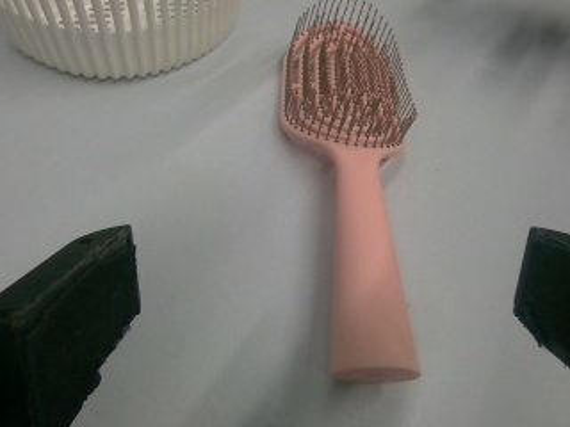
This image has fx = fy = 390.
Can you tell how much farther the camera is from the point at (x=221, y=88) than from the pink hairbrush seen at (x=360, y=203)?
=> 71 millimeters.
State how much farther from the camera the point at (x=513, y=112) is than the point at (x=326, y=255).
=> 90 millimeters.
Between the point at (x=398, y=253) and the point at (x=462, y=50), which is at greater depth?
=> The point at (x=462, y=50).
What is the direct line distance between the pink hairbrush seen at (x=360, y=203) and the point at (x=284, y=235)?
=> 39 millimeters.
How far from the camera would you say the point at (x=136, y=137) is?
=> 203 millimeters.
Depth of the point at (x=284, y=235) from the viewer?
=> 180 millimeters.
